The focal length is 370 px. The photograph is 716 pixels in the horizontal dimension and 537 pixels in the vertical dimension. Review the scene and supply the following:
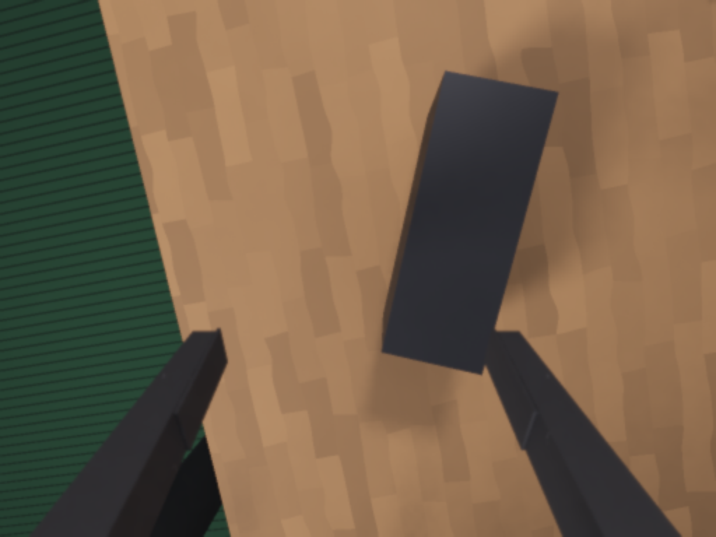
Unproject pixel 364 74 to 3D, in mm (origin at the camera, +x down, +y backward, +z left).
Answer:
(-106, -204, -3)

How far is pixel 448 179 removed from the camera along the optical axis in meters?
0.146

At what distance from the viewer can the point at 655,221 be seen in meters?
0.202

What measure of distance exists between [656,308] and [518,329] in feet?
0.247

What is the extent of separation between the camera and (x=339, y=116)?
20.8 centimetres

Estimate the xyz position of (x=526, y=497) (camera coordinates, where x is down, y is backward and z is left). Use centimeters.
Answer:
(14.0, -22.9, -10.3)

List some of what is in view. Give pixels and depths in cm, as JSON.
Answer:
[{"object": "block", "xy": [464, 218], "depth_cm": 14.8}]

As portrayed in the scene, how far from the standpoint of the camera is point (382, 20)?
0.200 metres

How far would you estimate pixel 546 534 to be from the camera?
0.760ft

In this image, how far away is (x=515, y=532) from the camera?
233 millimetres

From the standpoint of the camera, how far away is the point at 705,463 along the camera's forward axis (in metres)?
0.218

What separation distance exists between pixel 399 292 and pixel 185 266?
14.2cm

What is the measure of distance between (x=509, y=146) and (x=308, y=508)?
0.242m

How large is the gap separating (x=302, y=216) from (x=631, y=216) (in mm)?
181

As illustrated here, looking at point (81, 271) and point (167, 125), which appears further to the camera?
point (81, 271)

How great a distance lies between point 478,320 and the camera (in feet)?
0.501

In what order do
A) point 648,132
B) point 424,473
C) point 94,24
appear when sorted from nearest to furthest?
point 648,132 < point 424,473 < point 94,24

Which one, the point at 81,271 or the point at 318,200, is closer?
the point at 318,200
